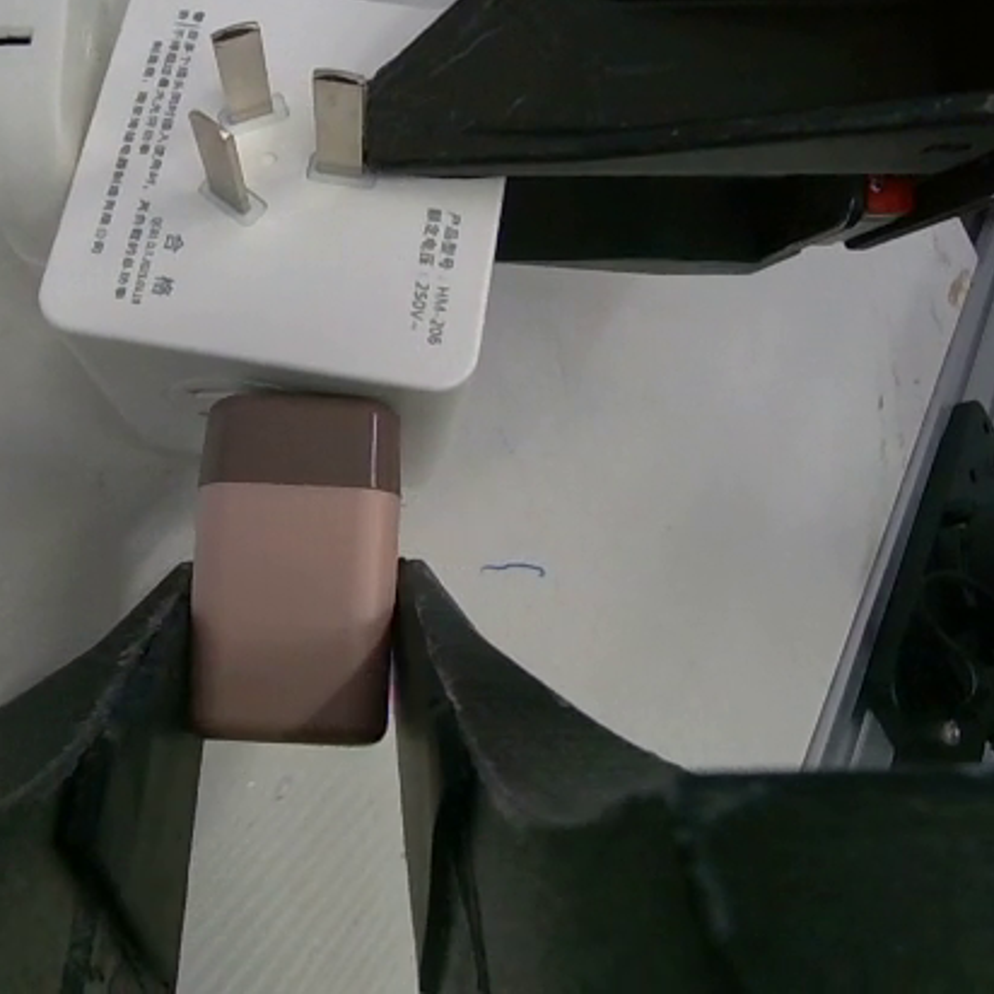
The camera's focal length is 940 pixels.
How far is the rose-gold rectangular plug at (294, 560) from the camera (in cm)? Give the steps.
True span ≈ 4.4 cm
Endpoints: (286, 740), (303, 396)
Apparent span = √((303 − 286)² + (740 − 396)²) = 344 px
Depth = focal length × true span ÷ apparent span = 940 × 4.4 ÷ 344 = 12.0 cm
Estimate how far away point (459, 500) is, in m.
0.238
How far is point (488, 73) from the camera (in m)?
0.124
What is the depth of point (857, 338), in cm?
41.3
